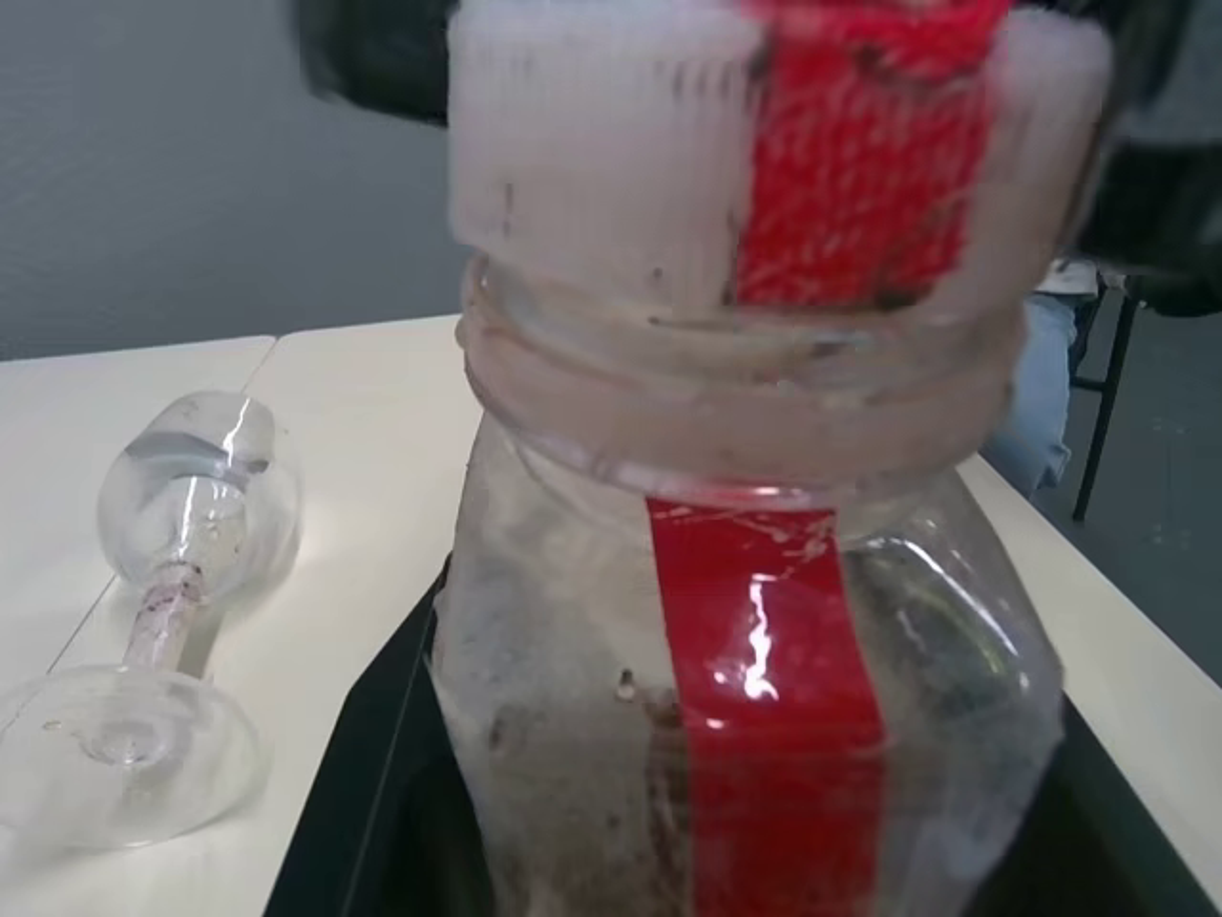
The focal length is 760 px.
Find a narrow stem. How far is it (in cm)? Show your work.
Location: (172, 602)
Edge pixels: (141, 607), (189, 625)
Size in pixels = sqrt((189 - 141)^2 + (625 - 607)^2) = 51 px
Physical size: about 1.7 cm
Depth = focal length * physical size / size in pixels = 760 * 1.7 / 51 = 25.3 cm
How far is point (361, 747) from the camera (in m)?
0.061
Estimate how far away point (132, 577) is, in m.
0.276
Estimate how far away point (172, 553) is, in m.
0.273
